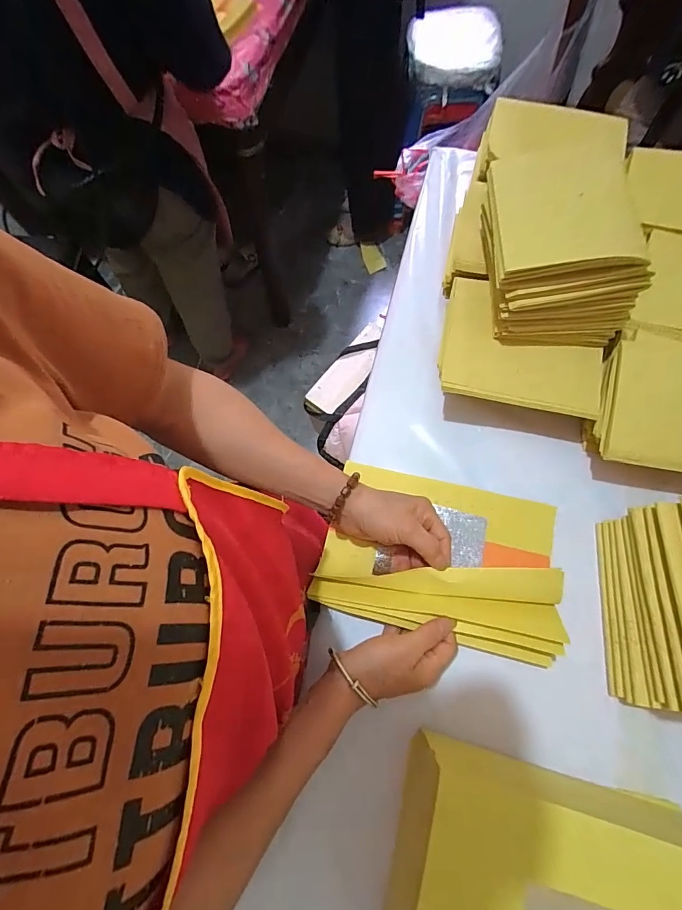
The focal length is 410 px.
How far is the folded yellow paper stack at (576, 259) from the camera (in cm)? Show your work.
Endpoints: (566, 148), (566, 345)
True size ≈ 19.5 cm
Size in pixels = 345 − 148 = 197 px
Depth = focal length × true size ÷ size in pixels = 410 × 19.5 ÷ 197 = 40.6 cm
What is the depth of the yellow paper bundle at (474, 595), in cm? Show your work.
Endpoints: (315, 571), (569, 641)
True size ≈ 26.0 cm
Size in pixels = √((569 − 315)² + (641 − 571)²) = 263 px
Depth = focal length × true size ÷ size in pixels = 410 × 26.0 ÷ 263 = 40.5 cm
